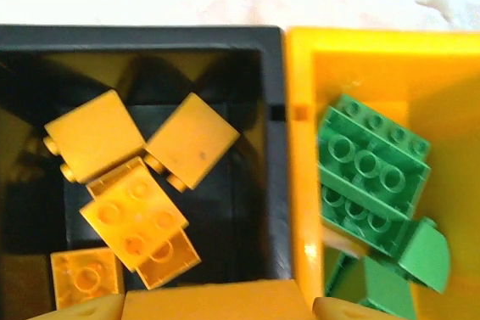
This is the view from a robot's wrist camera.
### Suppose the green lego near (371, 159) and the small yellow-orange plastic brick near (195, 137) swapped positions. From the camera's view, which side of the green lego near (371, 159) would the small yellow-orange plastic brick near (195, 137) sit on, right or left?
Right.

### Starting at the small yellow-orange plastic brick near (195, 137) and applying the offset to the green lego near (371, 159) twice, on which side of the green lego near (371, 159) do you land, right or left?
Right.

